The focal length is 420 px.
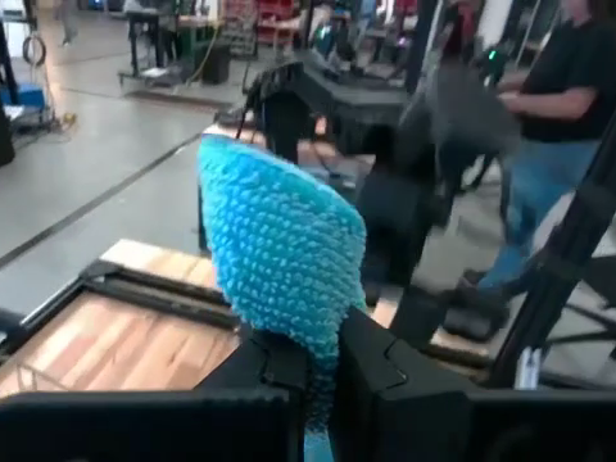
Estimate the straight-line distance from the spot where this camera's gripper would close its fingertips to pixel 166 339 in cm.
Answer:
63.7

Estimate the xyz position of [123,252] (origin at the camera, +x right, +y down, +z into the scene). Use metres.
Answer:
(-0.394, 0.045, 0.860)

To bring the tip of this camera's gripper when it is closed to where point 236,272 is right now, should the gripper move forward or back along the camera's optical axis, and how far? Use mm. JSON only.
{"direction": "back", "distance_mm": 29}

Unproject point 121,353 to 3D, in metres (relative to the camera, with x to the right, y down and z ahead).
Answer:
(-0.299, 0.196, 0.640)

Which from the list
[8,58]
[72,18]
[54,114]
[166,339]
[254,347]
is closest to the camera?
[254,347]

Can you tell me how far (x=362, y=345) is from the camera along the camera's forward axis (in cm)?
7.3

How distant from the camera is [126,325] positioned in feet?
2.276

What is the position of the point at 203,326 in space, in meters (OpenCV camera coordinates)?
(-0.184, 0.168, 0.716)

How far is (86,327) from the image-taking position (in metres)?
0.675

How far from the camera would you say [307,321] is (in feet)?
0.264

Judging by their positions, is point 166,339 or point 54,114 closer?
point 166,339

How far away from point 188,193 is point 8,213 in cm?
119.6

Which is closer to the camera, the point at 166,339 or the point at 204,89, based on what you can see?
the point at 166,339

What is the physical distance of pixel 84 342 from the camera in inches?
25.46

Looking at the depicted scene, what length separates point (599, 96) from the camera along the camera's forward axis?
1379 mm

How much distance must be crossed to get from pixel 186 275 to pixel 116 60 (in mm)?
5935

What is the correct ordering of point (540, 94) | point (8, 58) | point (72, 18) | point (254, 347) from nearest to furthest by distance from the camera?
1. point (254, 347)
2. point (540, 94)
3. point (8, 58)
4. point (72, 18)

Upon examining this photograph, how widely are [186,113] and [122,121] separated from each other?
0.786 m

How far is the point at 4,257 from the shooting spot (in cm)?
216.7

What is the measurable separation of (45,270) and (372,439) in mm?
2525

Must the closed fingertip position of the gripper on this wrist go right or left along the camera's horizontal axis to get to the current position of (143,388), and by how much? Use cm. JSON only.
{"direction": "left", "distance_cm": 24.4}

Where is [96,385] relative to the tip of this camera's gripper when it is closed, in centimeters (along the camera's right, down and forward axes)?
(-31.1, 20.7, 47.2)

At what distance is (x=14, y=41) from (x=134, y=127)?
50.42 inches

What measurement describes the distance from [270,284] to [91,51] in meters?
6.590

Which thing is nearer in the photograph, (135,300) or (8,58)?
(135,300)

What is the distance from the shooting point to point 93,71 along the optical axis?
207.24 inches

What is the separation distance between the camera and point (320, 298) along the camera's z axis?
0.080 m
